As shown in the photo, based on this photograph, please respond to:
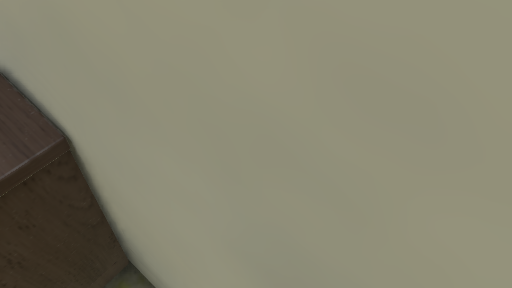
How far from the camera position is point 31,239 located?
0.412 meters

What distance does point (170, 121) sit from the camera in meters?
0.153

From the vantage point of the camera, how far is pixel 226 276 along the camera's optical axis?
0.856 ft

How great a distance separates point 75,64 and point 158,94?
0.247ft

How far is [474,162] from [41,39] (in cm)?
21.8

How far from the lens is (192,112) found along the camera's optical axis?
13.4 centimetres

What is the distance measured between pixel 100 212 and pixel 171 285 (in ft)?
0.475

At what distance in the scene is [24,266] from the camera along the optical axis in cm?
43.7

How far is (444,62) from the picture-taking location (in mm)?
60

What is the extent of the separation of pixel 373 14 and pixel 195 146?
4.03 inches

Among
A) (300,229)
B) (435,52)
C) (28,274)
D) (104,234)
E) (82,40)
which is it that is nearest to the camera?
(435,52)

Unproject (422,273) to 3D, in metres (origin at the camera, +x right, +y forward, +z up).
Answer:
(0.046, 0.101, -0.036)

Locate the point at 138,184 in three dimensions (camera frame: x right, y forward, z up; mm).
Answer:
(-85, 266, -29)

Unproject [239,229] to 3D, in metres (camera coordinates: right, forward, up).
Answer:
(-0.008, 0.180, -0.042)

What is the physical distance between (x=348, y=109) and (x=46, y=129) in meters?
0.326

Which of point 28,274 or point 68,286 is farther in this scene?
point 68,286

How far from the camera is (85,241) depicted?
524mm

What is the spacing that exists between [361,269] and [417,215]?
0.043m

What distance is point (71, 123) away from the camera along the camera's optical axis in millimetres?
289

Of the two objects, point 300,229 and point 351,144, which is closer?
point 351,144

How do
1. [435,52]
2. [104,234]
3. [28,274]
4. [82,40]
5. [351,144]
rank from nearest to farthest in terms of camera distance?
[435,52] → [351,144] → [82,40] → [28,274] → [104,234]

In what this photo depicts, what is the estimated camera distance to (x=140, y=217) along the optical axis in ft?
1.135

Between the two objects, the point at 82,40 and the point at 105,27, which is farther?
the point at 82,40
